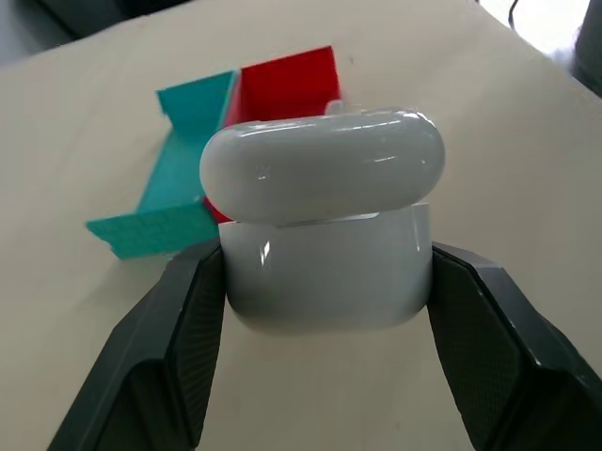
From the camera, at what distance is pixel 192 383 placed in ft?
0.220

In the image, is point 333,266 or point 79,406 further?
point 333,266

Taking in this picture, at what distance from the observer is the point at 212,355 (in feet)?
0.264

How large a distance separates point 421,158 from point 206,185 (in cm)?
4.6

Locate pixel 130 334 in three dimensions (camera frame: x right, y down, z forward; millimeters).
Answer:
(-28, 18, 62)

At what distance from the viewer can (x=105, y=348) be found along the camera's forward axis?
0.201 feet

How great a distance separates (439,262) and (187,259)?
0.056 meters

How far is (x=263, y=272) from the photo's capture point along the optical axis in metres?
0.084

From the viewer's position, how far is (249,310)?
0.284ft

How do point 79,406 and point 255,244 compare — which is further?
point 255,244

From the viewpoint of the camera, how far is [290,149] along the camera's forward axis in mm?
76

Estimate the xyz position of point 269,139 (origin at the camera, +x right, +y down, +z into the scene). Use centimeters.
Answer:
(-0.6, -1.8, 7.7)

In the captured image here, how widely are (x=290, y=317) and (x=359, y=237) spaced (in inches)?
0.93

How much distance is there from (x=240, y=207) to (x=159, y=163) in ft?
0.856

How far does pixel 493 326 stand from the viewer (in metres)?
0.064

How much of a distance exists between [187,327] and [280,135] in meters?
0.041

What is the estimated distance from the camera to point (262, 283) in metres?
0.084

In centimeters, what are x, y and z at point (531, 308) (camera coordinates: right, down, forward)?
(4.1, 1.4, 6.6)

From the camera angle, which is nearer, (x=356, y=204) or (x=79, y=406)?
(x=79, y=406)

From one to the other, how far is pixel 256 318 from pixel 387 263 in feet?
0.107

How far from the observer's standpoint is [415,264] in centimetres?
8.4
